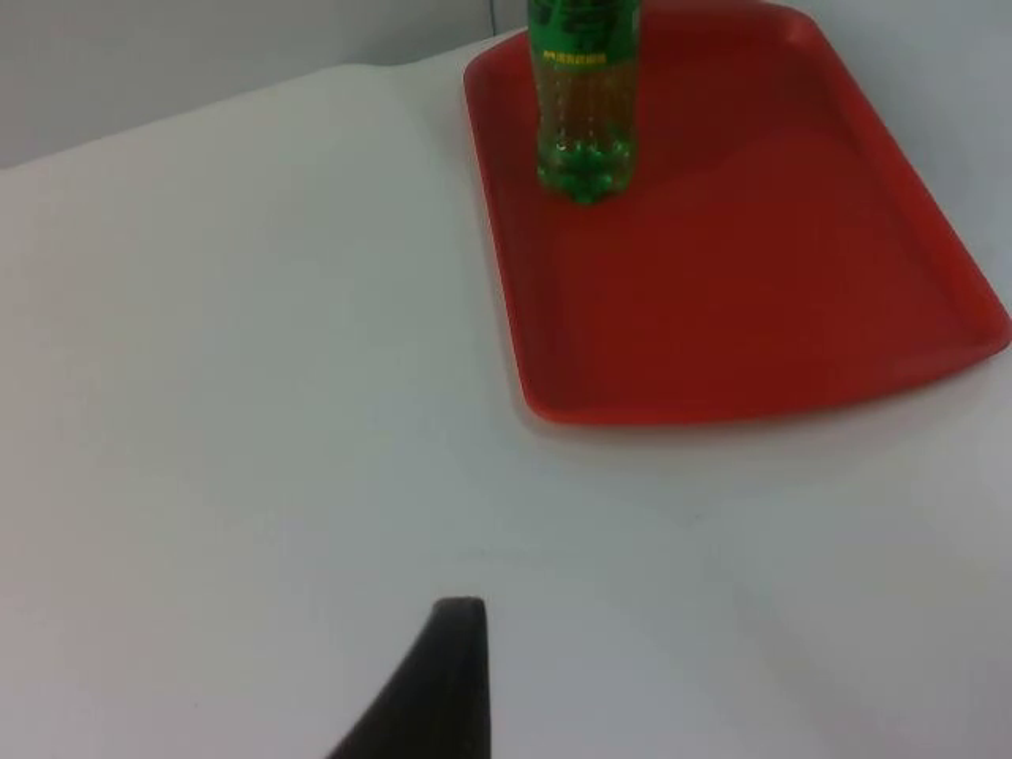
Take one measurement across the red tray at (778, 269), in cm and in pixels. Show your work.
Physical size ≈ 25.8 cm
Opposite edges: (497, 250), (913, 171)
Apparent size = √((913 - 497)² + (250 - 171)²) = 423 px
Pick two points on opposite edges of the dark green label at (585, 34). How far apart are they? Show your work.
Physical size ≈ 5.8 cm
Opposite edges: (530, 34), (638, 34)
Apparent size = 638 - 530 = 108 px
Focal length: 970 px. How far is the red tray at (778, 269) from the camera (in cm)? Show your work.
Depth = focal length · physical size / apparent size = 970 · 25.8 / 423 = 59.2 cm
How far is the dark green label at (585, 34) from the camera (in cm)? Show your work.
Depth = focal length · physical size / apparent size = 970 · 5.8 / 108 = 52.1 cm
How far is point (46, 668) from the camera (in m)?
0.44
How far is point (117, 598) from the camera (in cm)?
45.6
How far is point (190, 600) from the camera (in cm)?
45.3
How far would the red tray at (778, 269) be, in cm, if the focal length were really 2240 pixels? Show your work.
Depth = focal length · physical size / apparent size = 2240 · 25.8 / 423 = 136.6 cm
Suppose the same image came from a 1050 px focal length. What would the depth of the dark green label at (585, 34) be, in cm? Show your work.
Depth = focal length · physical size / apparent size = 1050 · 5.8 / 108 = 56.4 cm
